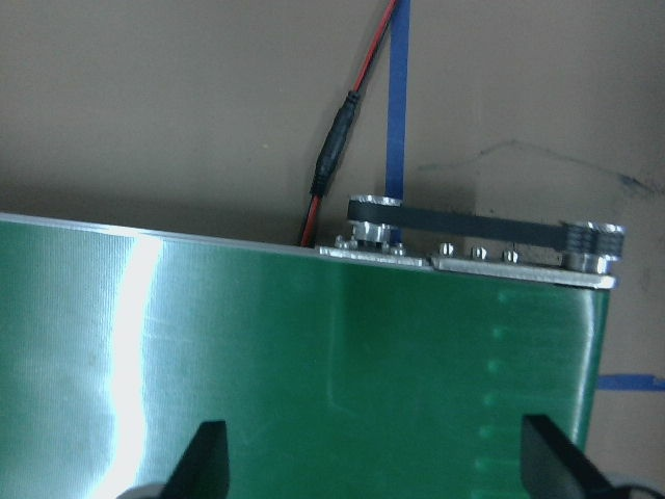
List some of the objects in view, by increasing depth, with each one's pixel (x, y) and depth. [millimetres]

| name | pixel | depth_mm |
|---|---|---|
| red and black cable | [327, 159] | 266 |
| blue tape | [396, 128] | 271 |
| blue tape | [649, 383] | 280 |

